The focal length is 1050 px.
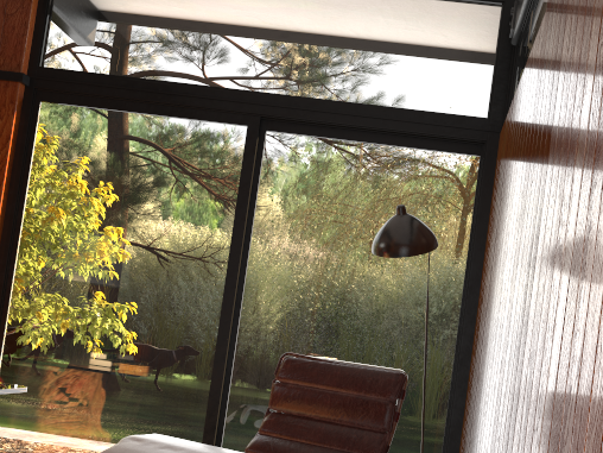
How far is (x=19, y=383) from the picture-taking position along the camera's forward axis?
4796 millimetres

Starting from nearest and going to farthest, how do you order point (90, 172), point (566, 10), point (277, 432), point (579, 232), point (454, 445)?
point (579, 232)
point (566, 10)
point (277, 432)
point (454, 445)
point (90, 172)

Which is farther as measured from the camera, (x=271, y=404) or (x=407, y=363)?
(x=407, y=363)

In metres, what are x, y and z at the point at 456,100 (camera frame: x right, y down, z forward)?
(0.69, -0.56, 4.73)

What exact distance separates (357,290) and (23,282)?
1536 millimetres

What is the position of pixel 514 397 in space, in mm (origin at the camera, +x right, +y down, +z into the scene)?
(491, 394, 2399)

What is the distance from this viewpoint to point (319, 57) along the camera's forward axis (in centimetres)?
483

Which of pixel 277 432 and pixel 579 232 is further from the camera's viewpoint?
pixel 277 432

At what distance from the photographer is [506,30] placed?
4.73 meters

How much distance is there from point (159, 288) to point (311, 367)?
3.12 feet

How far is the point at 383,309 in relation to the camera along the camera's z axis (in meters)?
4.70

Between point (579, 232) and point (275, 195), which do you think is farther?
point (275, 195)

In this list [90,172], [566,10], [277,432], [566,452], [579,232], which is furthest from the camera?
[90,172]

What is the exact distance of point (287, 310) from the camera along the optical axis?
475cm

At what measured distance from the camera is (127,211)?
484 centimetres

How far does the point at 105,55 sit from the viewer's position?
4.94 meters

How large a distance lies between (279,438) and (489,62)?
193 centimetres

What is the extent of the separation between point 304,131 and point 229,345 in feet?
3.38

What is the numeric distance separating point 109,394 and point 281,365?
0.94 metres

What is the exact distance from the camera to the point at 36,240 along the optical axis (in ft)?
16.0

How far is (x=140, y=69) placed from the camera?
4.91 metres

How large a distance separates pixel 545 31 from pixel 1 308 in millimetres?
2938

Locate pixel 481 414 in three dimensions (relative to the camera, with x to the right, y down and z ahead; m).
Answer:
(0.59, 0.62, 3.44)
